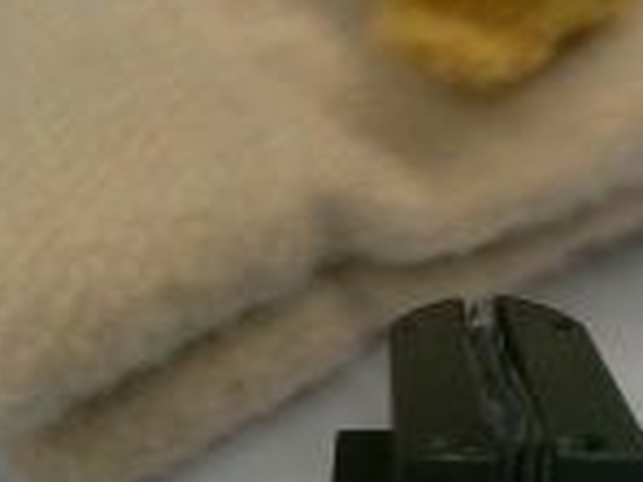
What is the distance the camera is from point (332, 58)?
0.130 meters

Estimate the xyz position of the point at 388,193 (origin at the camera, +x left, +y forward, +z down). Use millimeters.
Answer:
(-9, 117, -6)

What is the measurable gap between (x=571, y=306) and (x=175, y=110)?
0.063 m

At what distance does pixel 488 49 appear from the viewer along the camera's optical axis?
115mm

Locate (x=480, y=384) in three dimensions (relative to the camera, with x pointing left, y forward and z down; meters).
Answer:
(-0.014, 0.084, 0.013)

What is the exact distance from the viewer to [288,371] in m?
0.130

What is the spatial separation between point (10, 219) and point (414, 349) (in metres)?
0.054

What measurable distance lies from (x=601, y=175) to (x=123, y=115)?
0.062 meters

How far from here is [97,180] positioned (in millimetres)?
118

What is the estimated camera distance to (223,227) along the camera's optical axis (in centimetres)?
11.3

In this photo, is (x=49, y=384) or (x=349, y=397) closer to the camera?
(x=49, y=384)

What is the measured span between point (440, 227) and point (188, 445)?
4.7 centimetres

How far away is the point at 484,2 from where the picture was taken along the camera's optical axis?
4.53 inches

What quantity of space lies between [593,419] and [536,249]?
5.9 centimetres

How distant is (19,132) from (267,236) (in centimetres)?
3.6

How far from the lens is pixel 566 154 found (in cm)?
11.9

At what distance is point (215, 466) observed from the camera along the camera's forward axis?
5.32 inches

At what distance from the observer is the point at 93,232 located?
0.113 meters

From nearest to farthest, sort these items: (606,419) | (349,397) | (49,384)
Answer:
(606,419) < (49,384) < (349,397)

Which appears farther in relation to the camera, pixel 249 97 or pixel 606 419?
pixel 249 97

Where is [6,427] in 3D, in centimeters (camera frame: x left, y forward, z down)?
(3.7, 11.3, 2.2)

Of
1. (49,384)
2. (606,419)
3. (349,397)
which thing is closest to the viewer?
(606,419)

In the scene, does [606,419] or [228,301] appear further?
[228,301]
